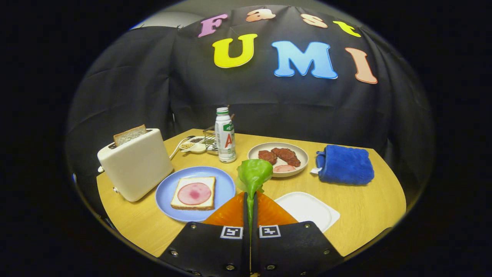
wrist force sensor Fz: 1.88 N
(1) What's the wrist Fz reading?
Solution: The wrist Fz reading is 1.88 N.
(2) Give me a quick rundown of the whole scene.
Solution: A wooden table is set up with food items, including bread with a pink slice on a blue plate, a bowl of brown patties, a white toaster and a bottle. A folded blue cloth and a white tray-like dish are on the right side. Behind the table is a dark cloth backdrop with colorful letters on it, and the robot's gripper is in the foreground.
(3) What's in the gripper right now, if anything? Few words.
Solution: A green leaf, looks like lettuce
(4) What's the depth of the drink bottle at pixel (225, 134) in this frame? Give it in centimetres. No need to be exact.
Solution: I'd estimate 39 cm.
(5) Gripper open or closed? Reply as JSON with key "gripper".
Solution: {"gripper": "closed"}
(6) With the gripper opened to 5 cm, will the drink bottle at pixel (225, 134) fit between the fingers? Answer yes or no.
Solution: No
